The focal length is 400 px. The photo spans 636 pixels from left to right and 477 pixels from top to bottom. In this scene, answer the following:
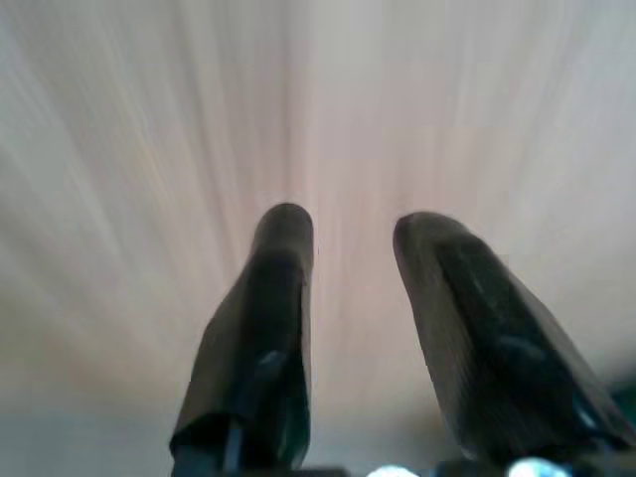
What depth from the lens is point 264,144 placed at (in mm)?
179

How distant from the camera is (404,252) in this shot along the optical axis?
0.09 m

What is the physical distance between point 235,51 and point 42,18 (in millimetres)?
67

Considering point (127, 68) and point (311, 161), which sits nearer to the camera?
point (127, 68)

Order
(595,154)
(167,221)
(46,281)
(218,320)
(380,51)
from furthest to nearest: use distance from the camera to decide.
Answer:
(46,281) → (167,221) → (595,154) → (380,51) → (218,320)

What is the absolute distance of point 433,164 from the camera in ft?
0.59

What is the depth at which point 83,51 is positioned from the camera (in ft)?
0.49

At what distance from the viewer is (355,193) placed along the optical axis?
0.649 feet

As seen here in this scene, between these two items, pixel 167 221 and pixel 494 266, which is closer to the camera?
pixel 494 266

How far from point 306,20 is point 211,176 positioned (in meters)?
0.09

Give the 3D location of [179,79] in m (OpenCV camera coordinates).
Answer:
(-0.054, -0.059, 0.156)

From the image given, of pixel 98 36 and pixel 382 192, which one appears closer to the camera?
pixel 98 36

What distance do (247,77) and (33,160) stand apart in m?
0.12

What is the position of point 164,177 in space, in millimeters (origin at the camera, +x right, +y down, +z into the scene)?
(-76, -26, 198)

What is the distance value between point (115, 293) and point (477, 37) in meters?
0.28

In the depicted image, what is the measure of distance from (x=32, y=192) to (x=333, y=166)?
0.16 meters

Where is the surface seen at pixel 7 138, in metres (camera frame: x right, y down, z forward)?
(-0.144, -0.043, 0.186)

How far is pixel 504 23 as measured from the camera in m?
0.13

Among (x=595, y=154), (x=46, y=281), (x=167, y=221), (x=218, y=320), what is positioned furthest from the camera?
(x=46, y=281)

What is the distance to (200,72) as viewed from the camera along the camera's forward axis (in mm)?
153

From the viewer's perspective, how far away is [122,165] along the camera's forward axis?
0.635ft

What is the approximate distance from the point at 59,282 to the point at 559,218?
12.81 inches

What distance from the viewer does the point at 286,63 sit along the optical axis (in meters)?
0.15
